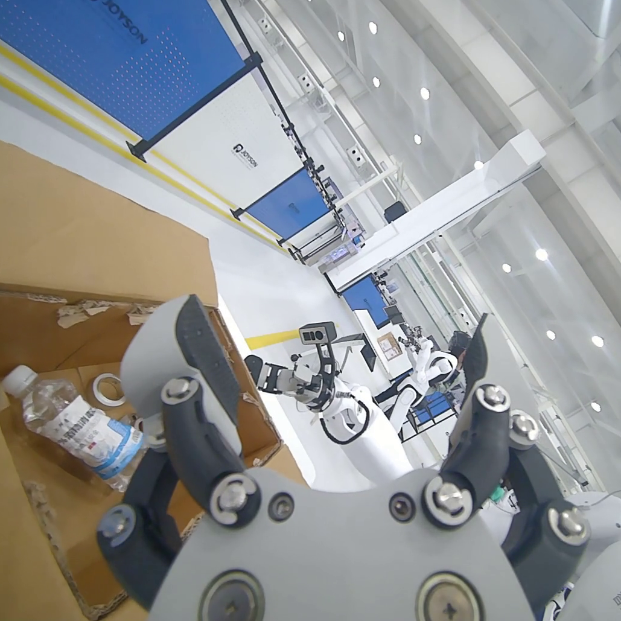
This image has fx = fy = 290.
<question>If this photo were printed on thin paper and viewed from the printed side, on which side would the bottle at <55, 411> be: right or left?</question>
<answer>Left.</answer>
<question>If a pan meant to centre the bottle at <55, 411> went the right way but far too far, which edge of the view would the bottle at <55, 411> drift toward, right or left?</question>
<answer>Right.</answer>
